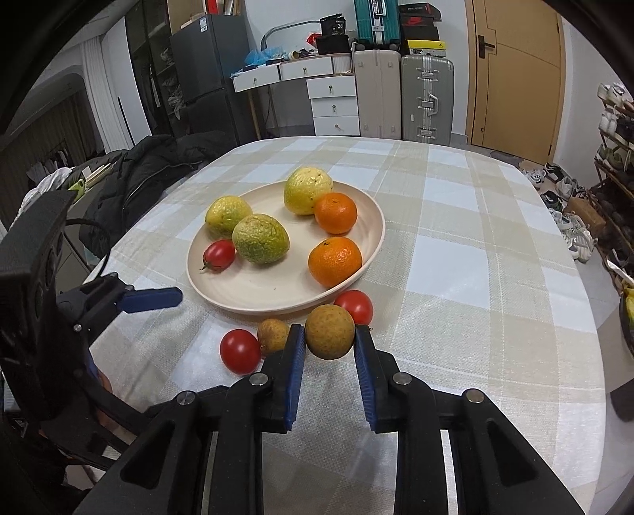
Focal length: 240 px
how much behind the round table near <475, 257> is the dark jacket near <135, 179>
Answer: approximately 14.9 inches
how much behind point <282, 219> is point <392, 176>
Answer: approximately 2.9 inches
how much behind the brown longan near <329, 327> is point <256, 363>
Answer: approximately 1.7 inches
how much behind point <335, 326> is point <170, 96>
Answer: approximately 67.5 inches
how much behind point <472, 250> is point <208, 168>
Answer: approximately 11.8 inches
Calculate the distance from point <208, 168> to the dark jacket near <135, 179>.
Answer: approximately 15.2 inches
